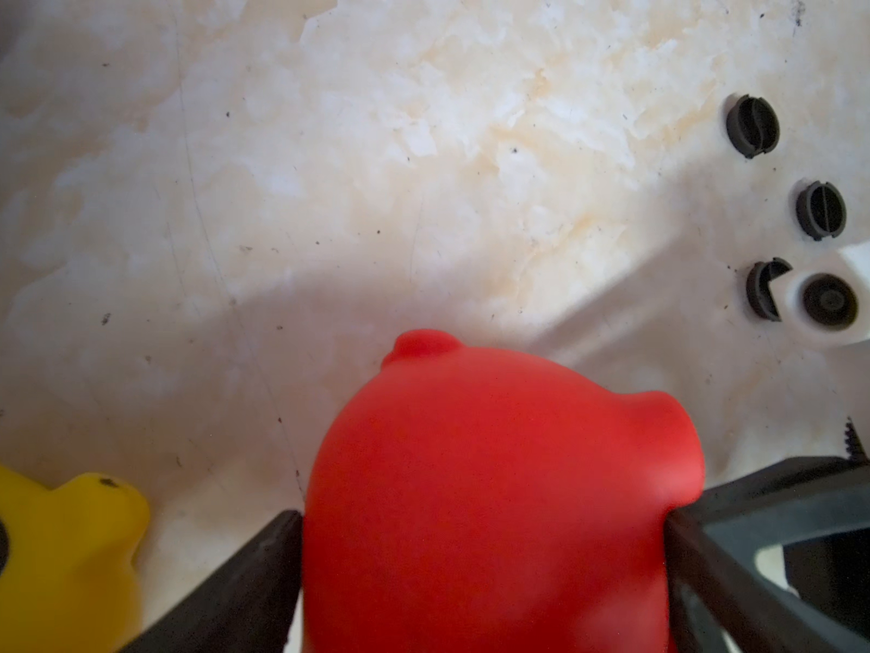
What's the distance to the red piggy bank from the camera position? Answer: 7.5 cm
how much sideways and how much vertical for the gripper to target the red piggy bank Answer: 0.4 cm to the right; 2.7 cm up
